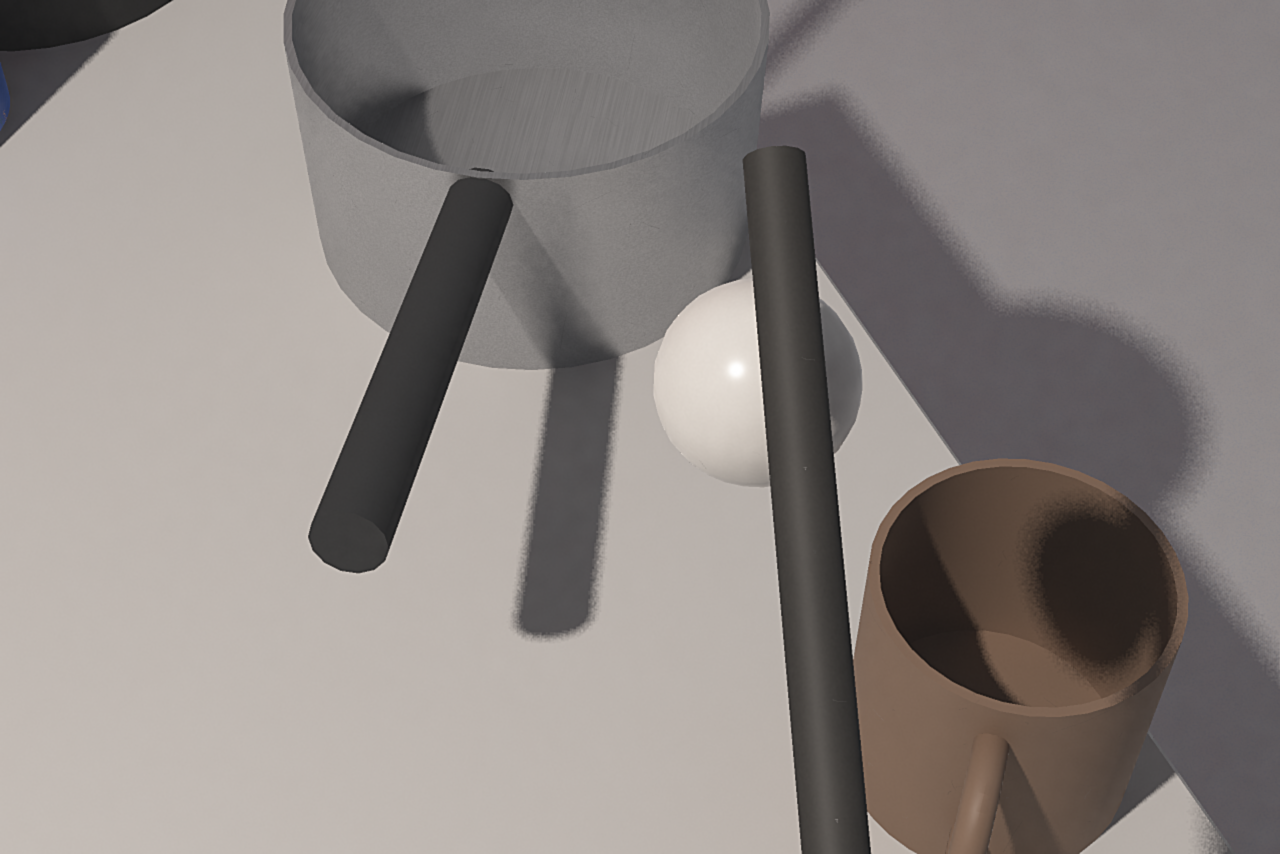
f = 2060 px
Compute the depth of the surface at [423, 150] in camera coordinates. Use centimetres.
80.9
What's the depth of the pot at pixel [554, 231] in this frame? Use centimetres.
68.6
Find the depth of the surface at [304, 279]. Use centimetres.
76.8
